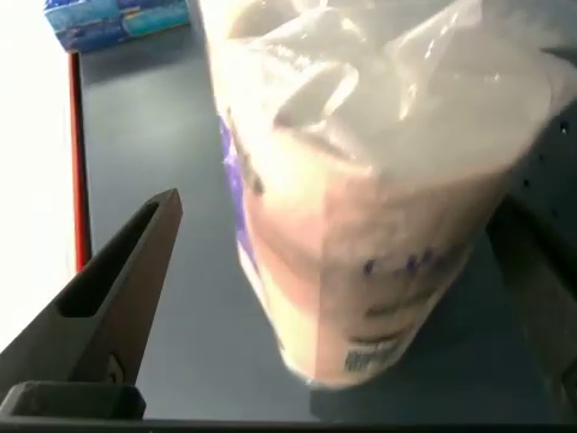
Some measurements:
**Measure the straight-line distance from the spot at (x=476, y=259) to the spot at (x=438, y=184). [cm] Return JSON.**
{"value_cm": 21.2}

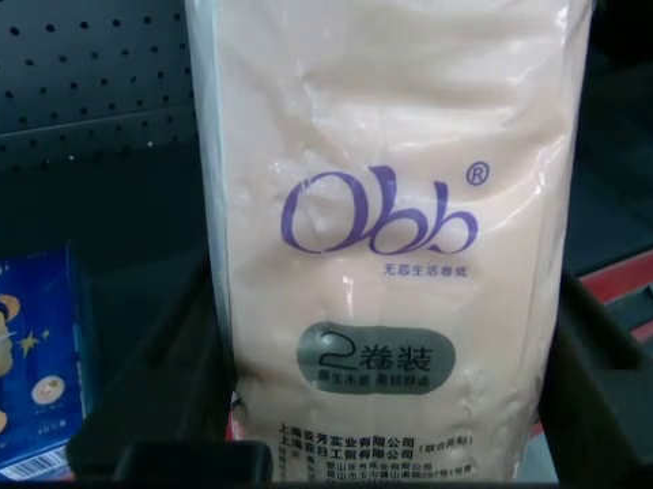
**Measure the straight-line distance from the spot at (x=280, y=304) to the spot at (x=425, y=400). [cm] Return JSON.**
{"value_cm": 3.5}

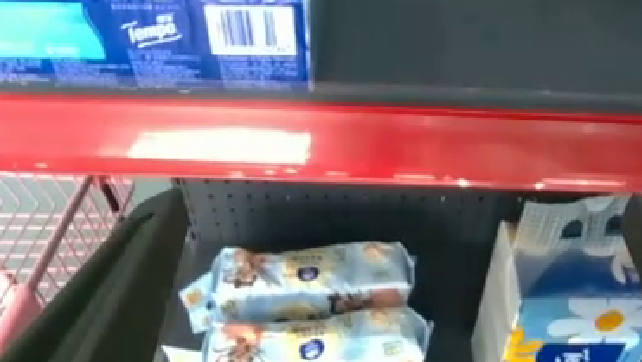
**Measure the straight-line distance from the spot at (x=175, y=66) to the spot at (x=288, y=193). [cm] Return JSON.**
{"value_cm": 45.5}

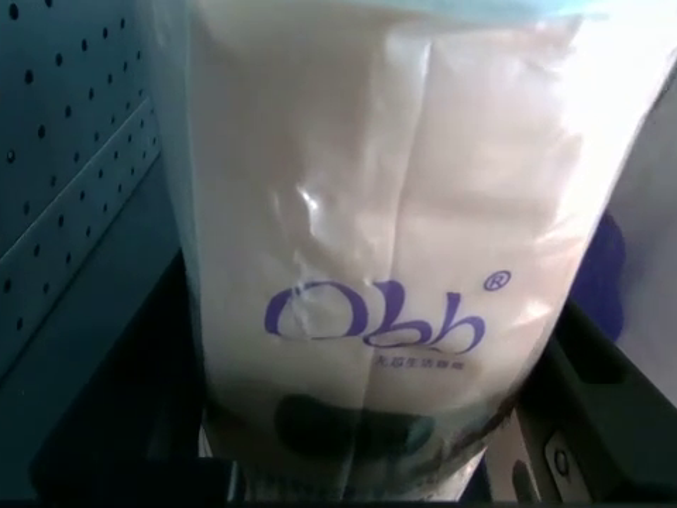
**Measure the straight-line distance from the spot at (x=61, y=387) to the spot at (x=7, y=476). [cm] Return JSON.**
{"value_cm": 4.1}

